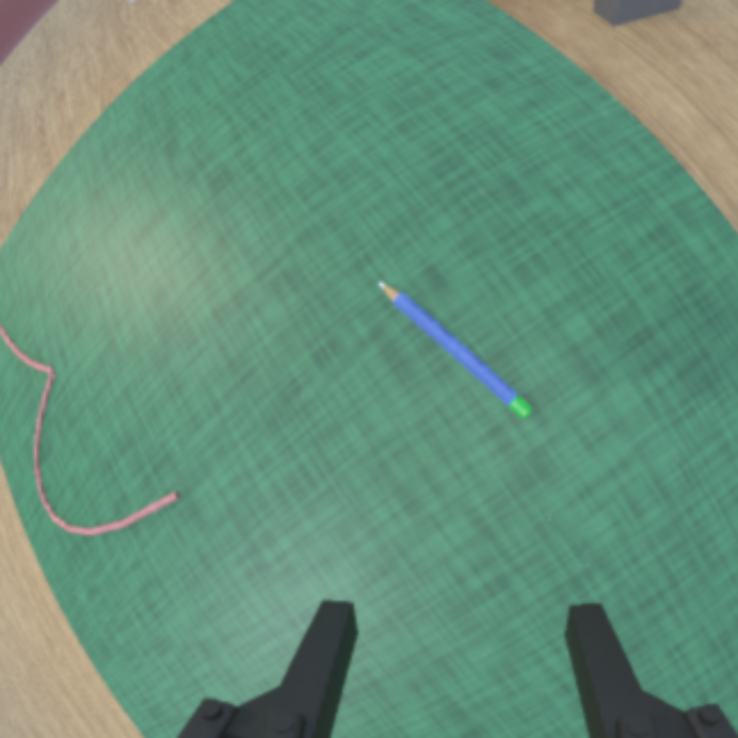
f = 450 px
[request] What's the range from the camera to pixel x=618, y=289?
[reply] 22 cm
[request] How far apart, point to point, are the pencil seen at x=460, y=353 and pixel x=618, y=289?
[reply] 9 cm
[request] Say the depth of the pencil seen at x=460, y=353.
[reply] 23 cm
